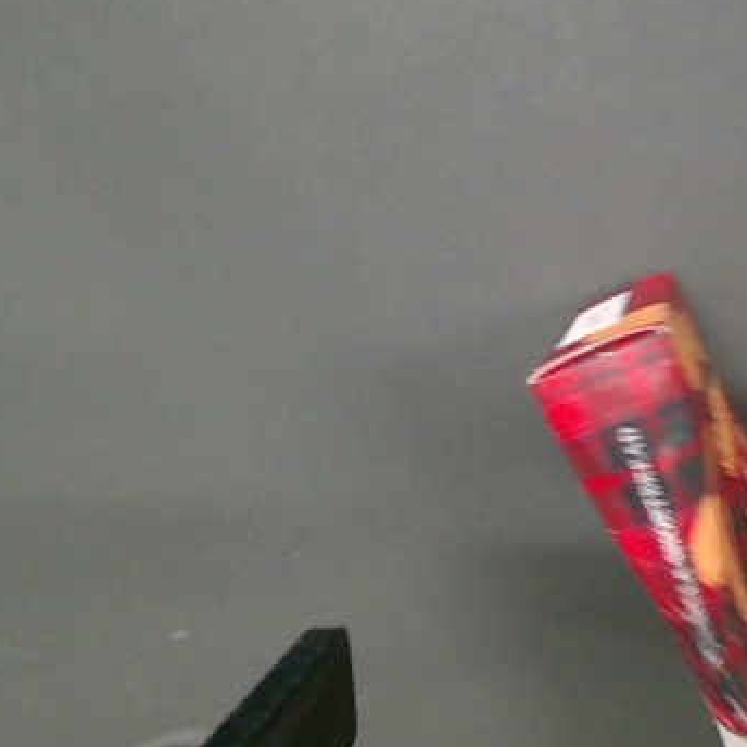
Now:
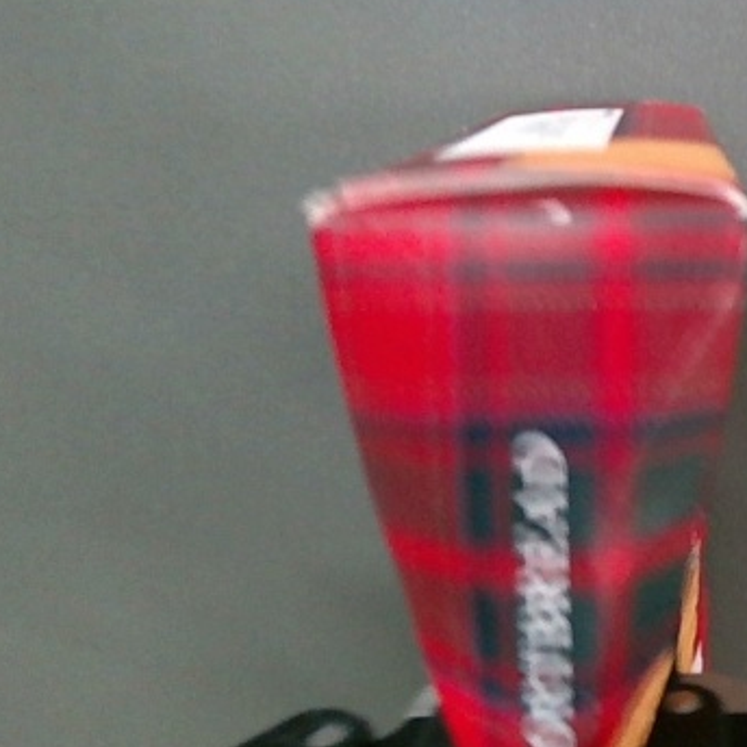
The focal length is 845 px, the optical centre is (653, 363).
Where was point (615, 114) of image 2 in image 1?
[626, 292]
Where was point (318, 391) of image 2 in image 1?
[515, 486]
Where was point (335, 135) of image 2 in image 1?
[489, 348]
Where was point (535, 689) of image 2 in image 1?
[666, 530]
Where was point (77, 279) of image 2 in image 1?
[376, 465]
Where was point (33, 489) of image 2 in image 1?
[376, 592]
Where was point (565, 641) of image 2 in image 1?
[672, 508]
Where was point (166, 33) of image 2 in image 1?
[395, 327]
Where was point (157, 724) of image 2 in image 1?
[474, 718]
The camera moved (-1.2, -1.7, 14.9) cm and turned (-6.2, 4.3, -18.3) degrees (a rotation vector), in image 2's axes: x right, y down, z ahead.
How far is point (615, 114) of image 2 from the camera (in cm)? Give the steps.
Match in image 1: (626, 292)
Lens distortion: small
Without the rotation = (626, 292) rotated by (6.2, -4.3, 18.3) degrees = (601, 185)
Shift in y = 185 - 114 = 71 px
Pixels from centre = 185 - 363 = -178 px
Depth = (focal length * move down - pixels from centre * move ahead) / shift = (845 * (-1.7) - (-178) * 14.9) / 71 = (-1436.5 - (-2652.2)) / 71 = 1215.7 / 71 = 17.1 cm
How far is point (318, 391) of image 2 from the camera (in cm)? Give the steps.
Match in image 1: (515, 486)
Lens distortion: small
Without the rotation = (515, 486) rotated by (6.2, -4.3, 18.3) degrees = (434, 337)
Shift in x = 434 - 318 = 116 px
Pixels from centre = 434 - 653 = -219 px
Depth = (focal length * move right - pixels from centre * move ahead) / shift = (845 * (-1.2) - (-219) * 14.9) / 116 = (-1014 - (-3263.1)) / 116 = 2249.1 / 116 = 19.4 cm
